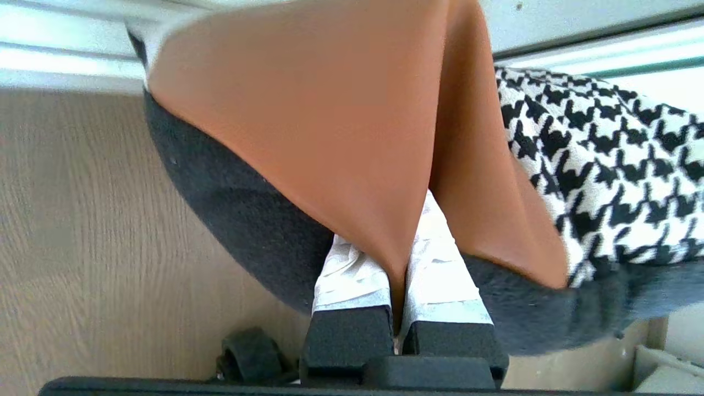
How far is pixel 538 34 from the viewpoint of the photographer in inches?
20.53

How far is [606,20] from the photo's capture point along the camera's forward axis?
450 millimetres

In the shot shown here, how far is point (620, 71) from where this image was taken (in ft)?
1.644

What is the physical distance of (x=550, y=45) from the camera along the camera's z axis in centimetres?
51.1

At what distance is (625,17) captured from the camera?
1.422 feet

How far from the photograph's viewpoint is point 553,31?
0.504 metres
